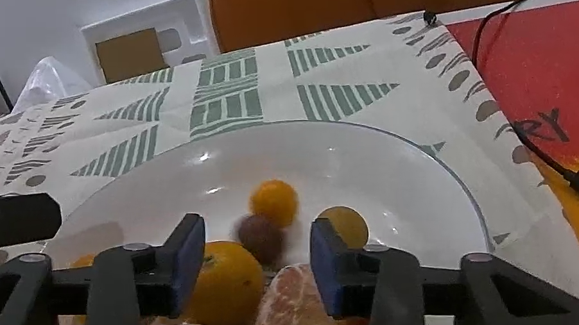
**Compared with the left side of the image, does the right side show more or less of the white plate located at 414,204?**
more

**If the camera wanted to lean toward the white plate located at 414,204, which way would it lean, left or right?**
right

